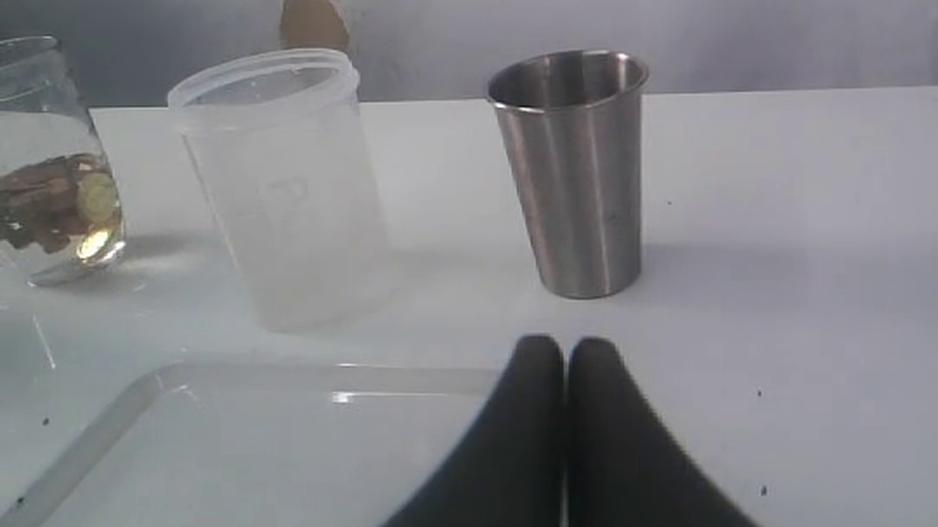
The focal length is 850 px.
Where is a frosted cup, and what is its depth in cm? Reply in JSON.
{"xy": [271, 129], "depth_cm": 44.6}
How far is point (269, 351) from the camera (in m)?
0.492
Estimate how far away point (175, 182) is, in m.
0.752
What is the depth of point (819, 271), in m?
0.488
